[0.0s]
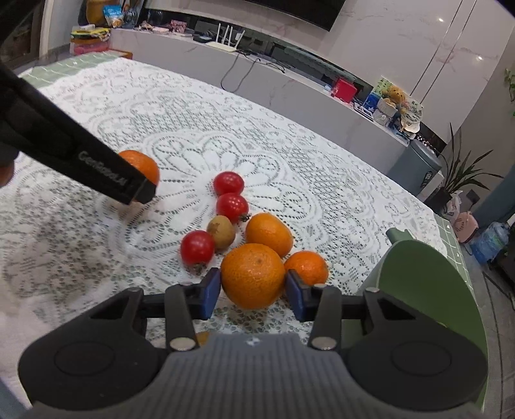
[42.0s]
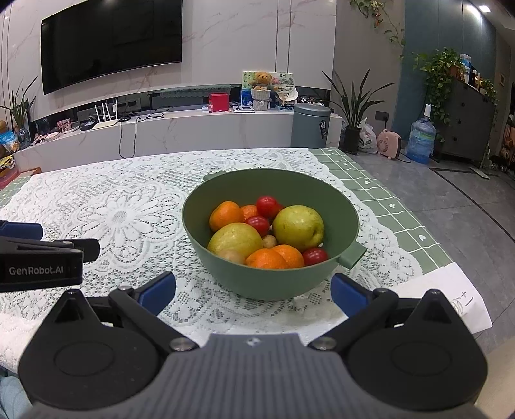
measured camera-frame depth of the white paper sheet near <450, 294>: 25 cm
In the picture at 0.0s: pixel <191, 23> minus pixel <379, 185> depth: 98 cm
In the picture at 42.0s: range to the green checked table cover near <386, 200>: 45 cm
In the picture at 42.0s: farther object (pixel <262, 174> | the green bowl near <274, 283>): pixel <262, 174>
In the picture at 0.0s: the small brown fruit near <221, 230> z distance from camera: 20 cm
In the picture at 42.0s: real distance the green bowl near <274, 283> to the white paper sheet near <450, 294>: 28 cm
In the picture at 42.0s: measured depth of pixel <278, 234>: 30 cm
